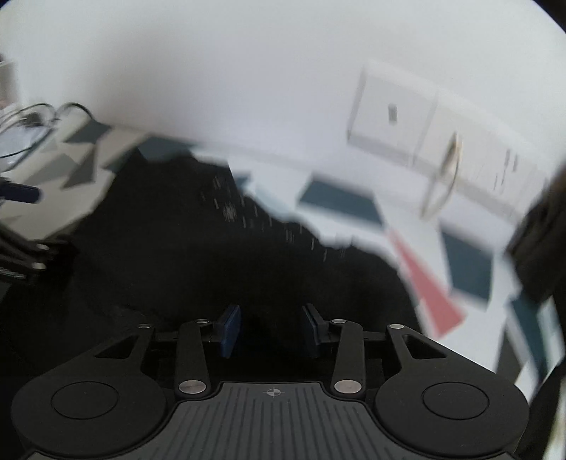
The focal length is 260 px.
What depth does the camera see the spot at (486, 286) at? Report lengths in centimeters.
24.1 centimeters.
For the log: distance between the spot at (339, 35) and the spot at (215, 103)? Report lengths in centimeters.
17.4 centimeters.
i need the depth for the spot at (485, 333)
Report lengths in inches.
7.8 inches.
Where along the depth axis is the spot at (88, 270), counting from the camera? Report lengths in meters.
0.180 meters.
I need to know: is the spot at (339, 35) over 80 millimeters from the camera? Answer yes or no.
Yes.
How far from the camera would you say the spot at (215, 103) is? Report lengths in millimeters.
297 millimeters.
